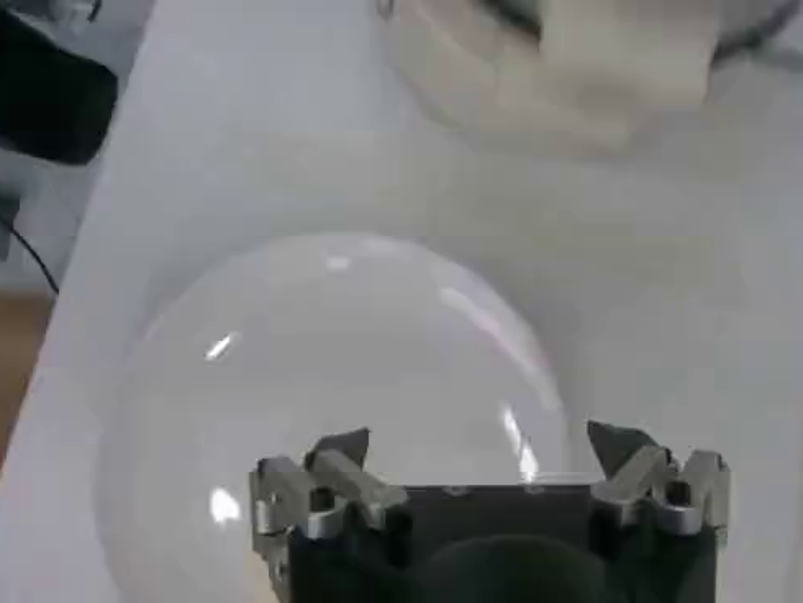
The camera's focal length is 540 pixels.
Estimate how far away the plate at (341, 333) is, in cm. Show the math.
Real size ≈ 29.6 cm
Edge pixels: (95, 499), (515, 314)
Size in the image = √((515 - 95)² + (499 - 314)²) = 459 px
Distance from the camera = focal length × real size / size in the image = 540 × 29.6 / 459 = 34.8 cm
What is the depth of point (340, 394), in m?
0.377
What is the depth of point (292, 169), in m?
0.392
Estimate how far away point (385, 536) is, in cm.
12.3
